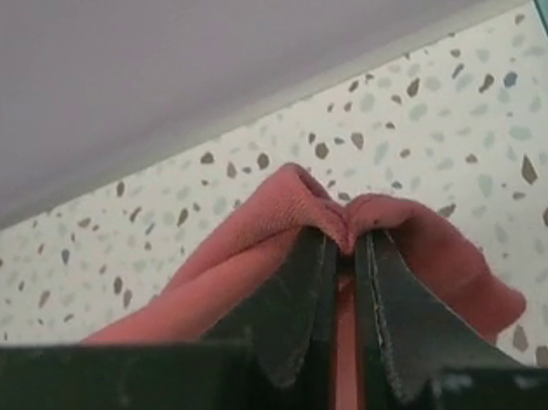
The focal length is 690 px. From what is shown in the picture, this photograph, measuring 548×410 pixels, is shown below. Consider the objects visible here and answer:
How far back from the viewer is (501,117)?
1.928 ft

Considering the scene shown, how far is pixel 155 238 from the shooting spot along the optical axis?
30.50 inches

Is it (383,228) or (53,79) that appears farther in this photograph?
(53,79)

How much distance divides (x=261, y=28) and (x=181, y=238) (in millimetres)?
241

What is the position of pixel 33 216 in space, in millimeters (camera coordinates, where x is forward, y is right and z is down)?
(909, -301, 12)

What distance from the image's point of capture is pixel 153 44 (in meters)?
0.678

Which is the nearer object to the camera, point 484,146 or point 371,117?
point 484,146

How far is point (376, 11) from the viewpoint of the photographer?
2.169 ft

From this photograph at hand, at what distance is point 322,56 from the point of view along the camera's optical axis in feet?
2.347

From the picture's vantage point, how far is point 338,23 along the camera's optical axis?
67.3 centimetres

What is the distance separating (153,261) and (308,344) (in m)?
0.700

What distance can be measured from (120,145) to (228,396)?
2.700 ft

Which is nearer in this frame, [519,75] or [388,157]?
[519,75]

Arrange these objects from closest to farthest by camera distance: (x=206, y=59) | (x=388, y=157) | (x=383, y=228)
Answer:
(x=383, y=228), (x=388, y=157), (x=206, y=59)

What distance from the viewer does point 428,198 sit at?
603 mm

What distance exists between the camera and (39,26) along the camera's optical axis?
2.101 ft

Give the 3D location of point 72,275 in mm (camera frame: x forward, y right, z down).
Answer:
(830, -230, 79)

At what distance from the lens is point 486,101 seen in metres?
0.600

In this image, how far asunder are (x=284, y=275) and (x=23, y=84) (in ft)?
2.214

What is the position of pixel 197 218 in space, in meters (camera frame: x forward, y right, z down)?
(0.751, -0.080, 0.013)

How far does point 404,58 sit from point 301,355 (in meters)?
0.627

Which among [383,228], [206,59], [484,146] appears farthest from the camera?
[206,59]

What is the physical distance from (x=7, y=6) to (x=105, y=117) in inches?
7.54
